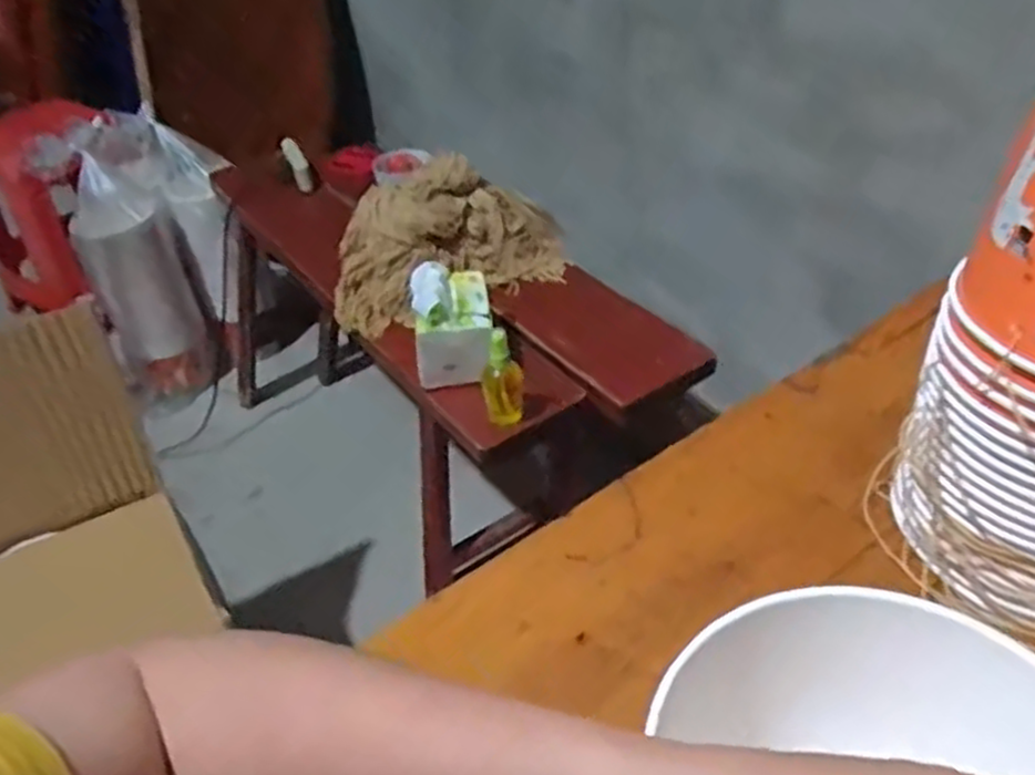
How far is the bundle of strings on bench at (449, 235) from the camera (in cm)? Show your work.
Opposite edges: (333, 301), (561, 230)
Real span ≈ 35.1 cm
Span in the image = sqrt((561 - 333)^2 + (301 - 230)^2) = 239 px
Focal length ≈ 810 px
Distance = focal length * real span / span in the image = 810 * 35.1 / 239 = 119.0 cm
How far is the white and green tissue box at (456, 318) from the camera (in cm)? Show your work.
Opposite edges: (437, 262), (449, 386)
Real span ≈ 15.8 cm
Span in the image = sqrt((449 - 437)^2 + (386 - 262)^2) = 125 px
Distance = focal length * real span / span in the image = 810 * 15.8 / 125 = 102.4 cm
